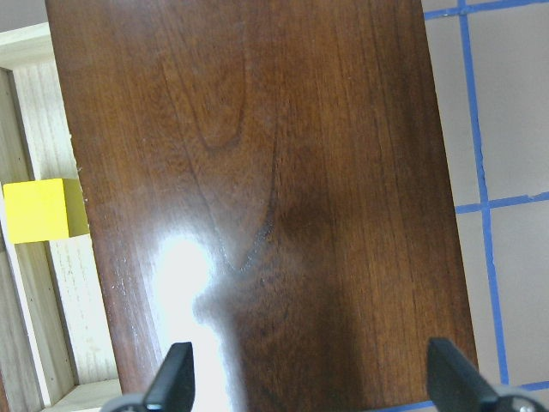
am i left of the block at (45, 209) No
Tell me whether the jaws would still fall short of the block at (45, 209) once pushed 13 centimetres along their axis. Yes
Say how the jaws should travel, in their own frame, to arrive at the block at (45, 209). 21.1 centimetres to the left, then 3.6 centimetres up, then 18.4 centimetres forward
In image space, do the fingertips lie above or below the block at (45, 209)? Below
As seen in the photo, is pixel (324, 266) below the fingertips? No
